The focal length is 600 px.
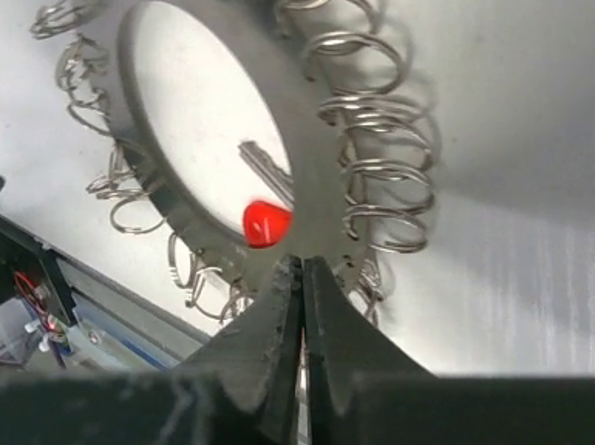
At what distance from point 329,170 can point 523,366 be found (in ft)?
0.229

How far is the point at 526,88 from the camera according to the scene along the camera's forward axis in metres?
0.113

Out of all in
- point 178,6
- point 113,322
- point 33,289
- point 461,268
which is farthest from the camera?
point 33,289

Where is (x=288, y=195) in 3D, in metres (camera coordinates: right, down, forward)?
(-0.003, -0.008, 0.184)

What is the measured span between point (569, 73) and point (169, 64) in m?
0.134

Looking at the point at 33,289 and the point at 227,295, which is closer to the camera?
the point at 227,295

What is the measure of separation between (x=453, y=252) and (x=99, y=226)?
23.0 cm

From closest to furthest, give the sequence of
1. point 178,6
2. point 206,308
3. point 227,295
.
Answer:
point 178,6 < point 227,295 < point 206,308

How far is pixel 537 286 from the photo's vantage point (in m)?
0.135

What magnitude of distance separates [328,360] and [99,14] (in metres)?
0.171

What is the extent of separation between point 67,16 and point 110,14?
0.038m

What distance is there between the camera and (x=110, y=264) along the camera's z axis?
343mm

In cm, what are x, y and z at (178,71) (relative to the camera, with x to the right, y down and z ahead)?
(-3.9, -5.0, 19.8)

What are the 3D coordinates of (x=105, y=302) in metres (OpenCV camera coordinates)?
(-0.123, 0.051, 0.391)

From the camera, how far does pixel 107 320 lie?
408mm

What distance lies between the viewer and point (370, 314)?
0.589 ft

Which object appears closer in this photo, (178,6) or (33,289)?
(178,6)

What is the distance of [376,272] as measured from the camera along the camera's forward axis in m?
0.173

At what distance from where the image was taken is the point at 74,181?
0.321 metres

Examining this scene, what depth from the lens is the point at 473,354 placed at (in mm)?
161

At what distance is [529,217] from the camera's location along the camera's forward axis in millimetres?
127

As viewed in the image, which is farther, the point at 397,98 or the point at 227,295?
the point at 227,295

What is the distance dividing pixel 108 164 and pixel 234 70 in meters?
0.122
